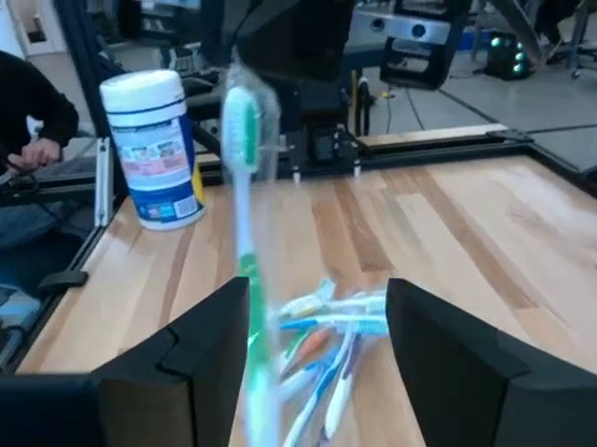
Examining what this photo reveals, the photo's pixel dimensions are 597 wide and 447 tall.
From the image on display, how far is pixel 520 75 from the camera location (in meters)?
5.116

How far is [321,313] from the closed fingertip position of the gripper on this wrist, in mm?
279

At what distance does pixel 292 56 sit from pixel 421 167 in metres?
0.604

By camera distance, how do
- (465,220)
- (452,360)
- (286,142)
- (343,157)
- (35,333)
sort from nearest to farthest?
(452,360), (35,333), (465,220), (343,157), (286,142)

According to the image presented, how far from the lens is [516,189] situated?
642mm

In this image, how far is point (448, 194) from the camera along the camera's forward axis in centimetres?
64.5

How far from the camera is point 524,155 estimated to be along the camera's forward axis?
2.477ft

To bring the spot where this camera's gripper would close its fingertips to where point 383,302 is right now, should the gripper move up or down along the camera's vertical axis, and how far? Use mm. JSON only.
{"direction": "down", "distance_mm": 56}

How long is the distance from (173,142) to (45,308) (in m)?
0.263

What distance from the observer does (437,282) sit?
0.462 meters

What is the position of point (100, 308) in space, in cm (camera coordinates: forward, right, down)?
(45.7, -23.1, 9.9)

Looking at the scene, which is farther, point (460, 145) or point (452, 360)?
point (460, 145)

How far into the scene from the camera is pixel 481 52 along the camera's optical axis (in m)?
5.470

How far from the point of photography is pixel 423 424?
0.085m

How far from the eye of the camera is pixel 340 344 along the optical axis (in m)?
0.371

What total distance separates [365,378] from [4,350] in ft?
1.135

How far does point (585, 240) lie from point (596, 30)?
5.998 meters

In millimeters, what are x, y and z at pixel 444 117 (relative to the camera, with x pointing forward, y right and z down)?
(3808, 1352, -988)

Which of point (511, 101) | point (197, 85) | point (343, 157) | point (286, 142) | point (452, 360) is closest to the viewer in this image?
point (452, 360)

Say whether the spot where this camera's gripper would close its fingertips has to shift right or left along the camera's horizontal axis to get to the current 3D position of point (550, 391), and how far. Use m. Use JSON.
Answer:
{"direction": "right", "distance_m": 0.026}

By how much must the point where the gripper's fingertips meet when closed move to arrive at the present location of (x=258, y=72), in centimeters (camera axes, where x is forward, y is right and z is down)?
(5.3, -2.2, -8.0)

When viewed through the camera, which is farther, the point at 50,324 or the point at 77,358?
the point at 50,324

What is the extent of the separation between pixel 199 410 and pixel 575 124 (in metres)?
4.324

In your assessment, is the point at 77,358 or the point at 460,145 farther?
the point at 460,145

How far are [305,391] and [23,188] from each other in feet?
2.236

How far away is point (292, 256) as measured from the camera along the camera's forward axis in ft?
1.727

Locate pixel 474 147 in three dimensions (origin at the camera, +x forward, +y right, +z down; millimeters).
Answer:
(766, 327, -143)
